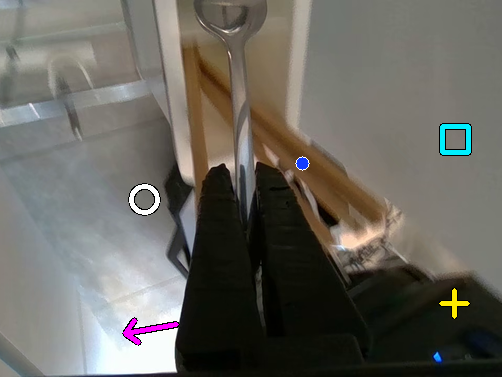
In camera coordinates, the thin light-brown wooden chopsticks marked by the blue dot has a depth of 20.4 centimeters.
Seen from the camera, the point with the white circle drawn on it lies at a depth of 93.0 centimeters.
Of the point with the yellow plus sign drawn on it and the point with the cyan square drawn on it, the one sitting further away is the point with the yellow plus sign drawn on it.
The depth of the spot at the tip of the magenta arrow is 120.8 centimeters.
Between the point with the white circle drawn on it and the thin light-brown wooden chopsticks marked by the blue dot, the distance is 79.9 centimeters.
